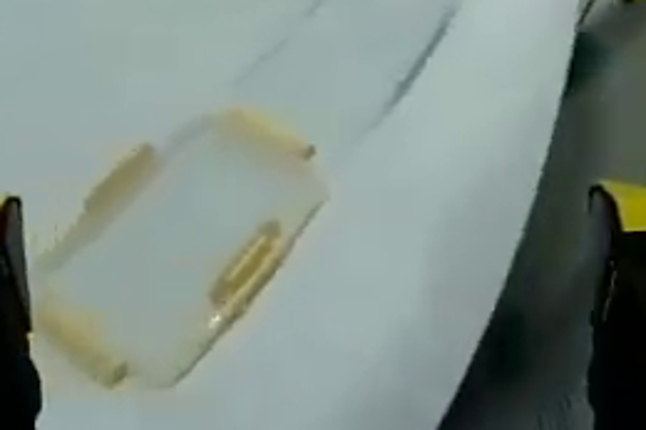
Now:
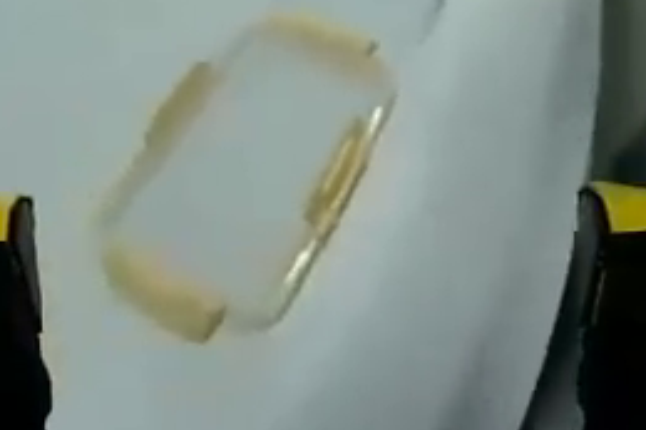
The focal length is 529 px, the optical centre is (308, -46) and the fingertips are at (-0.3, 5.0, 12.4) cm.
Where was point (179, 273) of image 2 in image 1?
[98, 329]
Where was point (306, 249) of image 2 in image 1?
[212, 325]
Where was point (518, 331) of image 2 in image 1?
[402, 416]
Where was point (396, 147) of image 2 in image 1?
[315, 245]
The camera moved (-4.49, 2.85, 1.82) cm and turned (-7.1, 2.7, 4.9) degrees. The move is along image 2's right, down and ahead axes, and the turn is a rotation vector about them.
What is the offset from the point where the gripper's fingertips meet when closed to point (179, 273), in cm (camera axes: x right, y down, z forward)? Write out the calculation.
Match in image 1: (98, 329)
Lens distortion: too large to triangulate
Depth by eye ≈ 21.9 cm
Right of the camera ≈ -6.3 cm
Down from the camera ≈ 15.6 cm
From the fingertips = (right, down, depth) − fingertips = (-6.3, 15.6, 21.9) − (-0.3, 5.0, 12.4) = (-6.0, 10.6, 9.5) cm
Between the fingers? no
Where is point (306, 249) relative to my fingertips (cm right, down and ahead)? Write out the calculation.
Match in image 1: (212, 325)
Lens distortion: too large to triangulate
Depth by eye ≈ 23.1 cm
Right of the camera ≈ -0.1 cm
Down from the camera ≈ 14.5 cm
From the fingertips = (right, down, depth) − fingertips = (-0.1, 14.5, 23.1) − (-0.3, 5.0, 12.4) = (0.2, 9.5, 10.7) cm
Between the fingers? no
